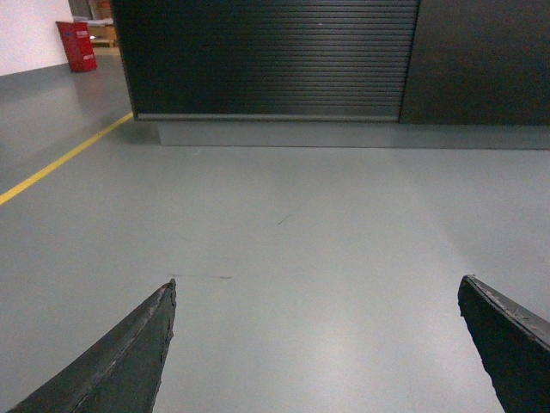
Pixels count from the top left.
0.2 meters — is pixel 510,347 closer than that to the camera? Yes
Which has the lower depth value, pixel 253,23 or pixel 110,351? Pixel 110,351
Pixel 145,105 or pixel 158,350, farther from camera? Pixel 145,105
Calculate the distance from pixel 110,351 to pixel 432,24. No need to be exact. Around 1.8 meters
Estimate depth: pixel 432,24. No need to be exact. Around 1.5 meters
At what distance from the camera does pixel 402,16 appear? No need to be exact. Around 1.5 meters
